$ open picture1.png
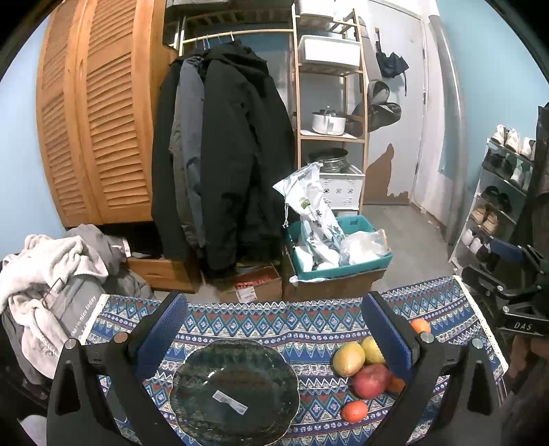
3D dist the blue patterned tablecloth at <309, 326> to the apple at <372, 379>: 8 inches.
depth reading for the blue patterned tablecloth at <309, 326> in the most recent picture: 17 inches.
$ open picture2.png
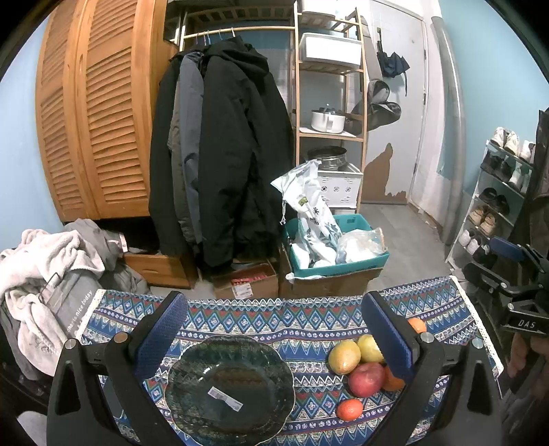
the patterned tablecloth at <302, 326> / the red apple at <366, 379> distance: 7 inches.
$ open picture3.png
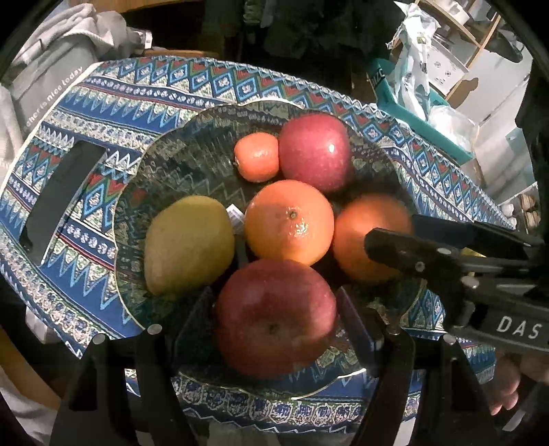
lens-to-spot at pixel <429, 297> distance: 7 inches.
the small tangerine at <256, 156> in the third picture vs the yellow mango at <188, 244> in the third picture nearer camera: The yellow mango.
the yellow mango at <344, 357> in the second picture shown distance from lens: 13 inches.
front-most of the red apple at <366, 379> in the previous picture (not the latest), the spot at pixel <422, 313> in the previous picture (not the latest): The red apple at <366, 379> in the previous picture (not the latest).
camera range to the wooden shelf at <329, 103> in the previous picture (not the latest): 36 inches.
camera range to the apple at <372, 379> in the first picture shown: 11 inches.
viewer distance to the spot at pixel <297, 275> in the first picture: 26 inches.
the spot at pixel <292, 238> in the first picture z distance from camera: 31 inches.
